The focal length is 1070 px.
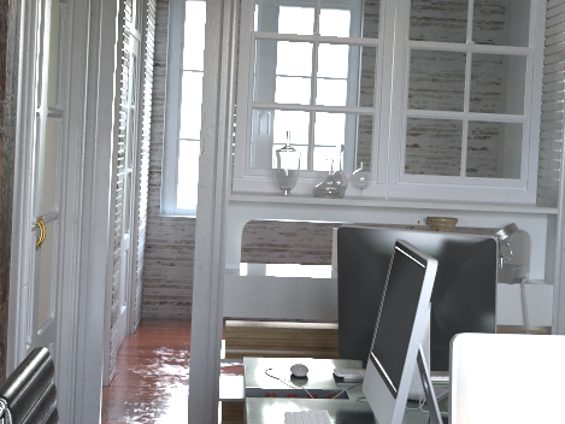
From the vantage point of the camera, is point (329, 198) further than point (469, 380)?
Yes

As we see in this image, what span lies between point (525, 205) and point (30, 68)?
8.14ft

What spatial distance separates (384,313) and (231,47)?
216cm

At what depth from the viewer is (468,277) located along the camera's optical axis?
3055mm

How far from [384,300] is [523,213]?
2317 millimetres

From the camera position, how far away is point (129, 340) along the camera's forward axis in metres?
7.56

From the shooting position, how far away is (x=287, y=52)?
5018mm

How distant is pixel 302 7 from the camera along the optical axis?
5005 millimetres

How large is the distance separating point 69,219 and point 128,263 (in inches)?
122

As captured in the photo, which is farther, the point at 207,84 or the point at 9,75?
the point at 207,84

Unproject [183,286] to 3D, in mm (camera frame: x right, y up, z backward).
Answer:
(-772, -580, -8500)

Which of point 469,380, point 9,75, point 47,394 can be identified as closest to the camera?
point 469,380

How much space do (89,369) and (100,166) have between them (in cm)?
88

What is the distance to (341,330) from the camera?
3.26 meters

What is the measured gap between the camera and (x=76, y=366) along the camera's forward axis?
471 cm

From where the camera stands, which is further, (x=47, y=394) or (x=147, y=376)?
(x=147, y=376)

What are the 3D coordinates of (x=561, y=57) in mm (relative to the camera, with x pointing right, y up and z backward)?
(1275, 706, -4771)

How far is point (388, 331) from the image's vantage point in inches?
105

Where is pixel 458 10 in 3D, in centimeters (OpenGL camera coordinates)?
(84, 97, -504)

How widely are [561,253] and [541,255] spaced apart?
0.70 feet

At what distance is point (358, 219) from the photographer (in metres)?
4.93

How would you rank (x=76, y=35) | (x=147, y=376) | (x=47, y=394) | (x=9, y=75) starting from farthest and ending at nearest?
(x=147, y=376) → (x=76, y=35) → (x=9, y=75) → (x=47, y=394)

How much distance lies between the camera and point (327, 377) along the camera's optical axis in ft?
10.9
